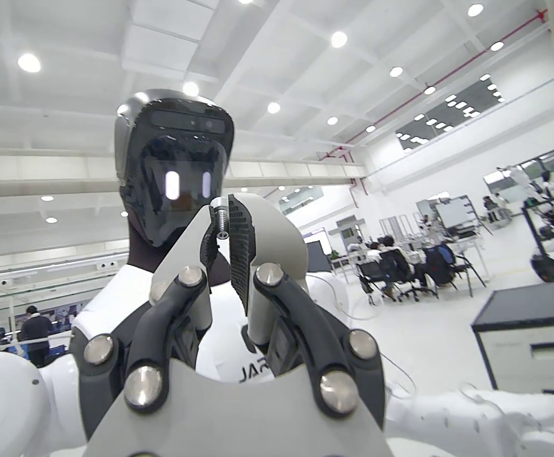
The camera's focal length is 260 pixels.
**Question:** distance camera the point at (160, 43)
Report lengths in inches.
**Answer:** approximately 128.3 inches

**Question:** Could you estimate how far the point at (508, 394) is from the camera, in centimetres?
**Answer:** approximately 41.6 centimetres

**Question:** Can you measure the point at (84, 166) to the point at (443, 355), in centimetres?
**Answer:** approximately 597.5 centimetres

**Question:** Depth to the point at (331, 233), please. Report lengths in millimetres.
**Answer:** approximately 7223 millimetres

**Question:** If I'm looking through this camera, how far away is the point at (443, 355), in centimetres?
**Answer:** approximately 258.3 centimetres

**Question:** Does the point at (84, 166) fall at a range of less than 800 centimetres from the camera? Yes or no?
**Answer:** yes

